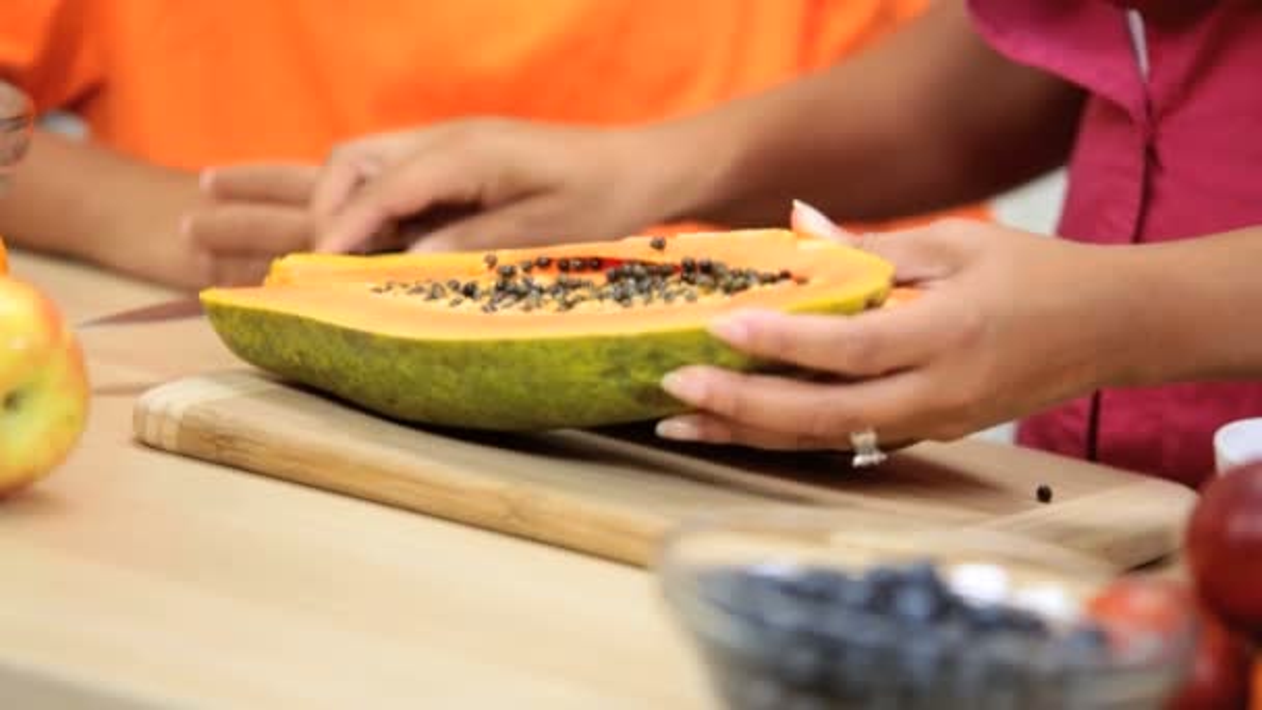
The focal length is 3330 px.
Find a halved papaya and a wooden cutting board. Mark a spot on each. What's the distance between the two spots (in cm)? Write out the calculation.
Halved papaya: pixel (532, 324), depth: about 124.3 cm
Wooden cutting board: pixel (642, 478), depth: about 125.9 cm
Gap in the image plane: about 7.1 cm
Depth gap = 125.9 - 124.3 = 1.6 cm
Straight-line distance = sqrt(gap in the image plane^2 + depth gap^2) = sqrt(7.1^2 + 1.6^2) = 7.3 cm
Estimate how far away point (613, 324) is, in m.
1.226
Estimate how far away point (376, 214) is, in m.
1.499
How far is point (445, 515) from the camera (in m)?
1.234
